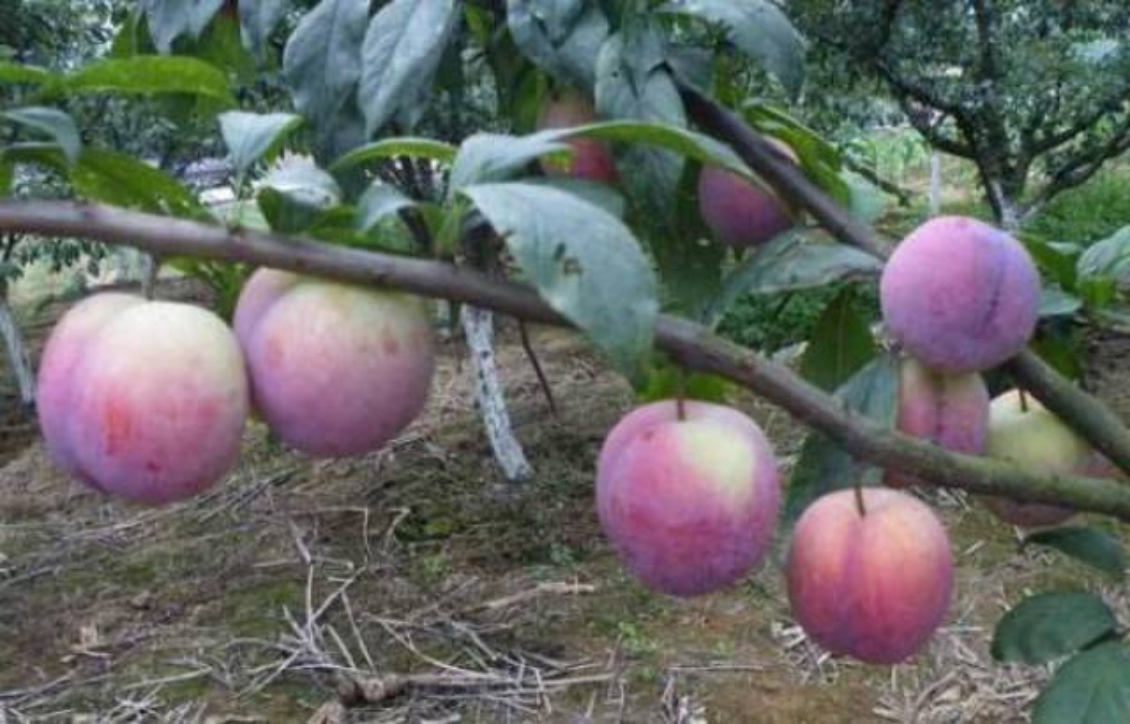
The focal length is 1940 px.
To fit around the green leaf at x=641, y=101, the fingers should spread 0.029m.
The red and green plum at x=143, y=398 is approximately 0.058m in width.
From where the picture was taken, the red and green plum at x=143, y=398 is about 0.528m away.
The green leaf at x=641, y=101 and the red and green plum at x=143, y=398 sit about 0.209m from each other.
